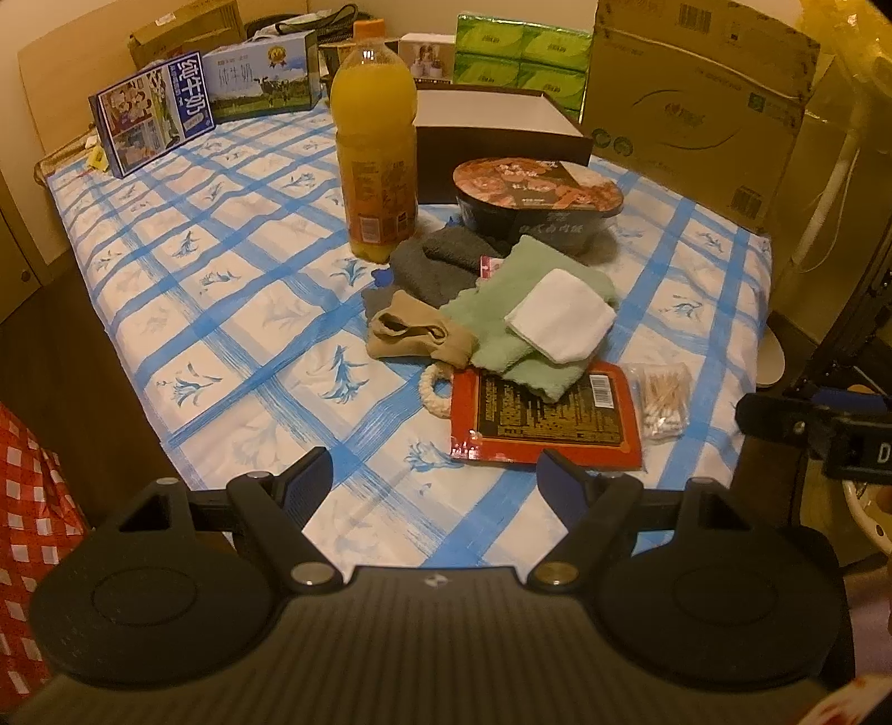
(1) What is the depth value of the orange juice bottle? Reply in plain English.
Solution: The orange juice bottle lies at roughly 37.5 cm from the camera.
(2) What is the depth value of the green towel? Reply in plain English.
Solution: The green towel lies at roughly 36.5 cm from the camera.
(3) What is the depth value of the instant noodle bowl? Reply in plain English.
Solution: The instant noodle bowl lies at roughly 42.2 cm from the camera.
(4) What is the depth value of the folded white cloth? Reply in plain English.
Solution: The folded white cloth lies at roughly 33.9 cm from the camera.
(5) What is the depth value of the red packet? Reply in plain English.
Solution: The red packet lies at roughly 32.6 cm from the camera.
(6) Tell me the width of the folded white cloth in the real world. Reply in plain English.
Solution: The breadth of the folded white cloth is about 7.4 cm.
